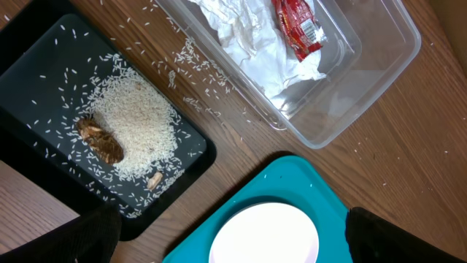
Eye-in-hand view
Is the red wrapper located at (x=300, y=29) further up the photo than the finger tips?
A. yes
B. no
A.

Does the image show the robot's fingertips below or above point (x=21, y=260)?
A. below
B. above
B.

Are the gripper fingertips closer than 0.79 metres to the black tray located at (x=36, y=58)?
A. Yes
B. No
A.

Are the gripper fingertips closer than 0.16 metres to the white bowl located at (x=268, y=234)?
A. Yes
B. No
B.

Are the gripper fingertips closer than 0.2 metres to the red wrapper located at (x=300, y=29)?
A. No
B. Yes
A.

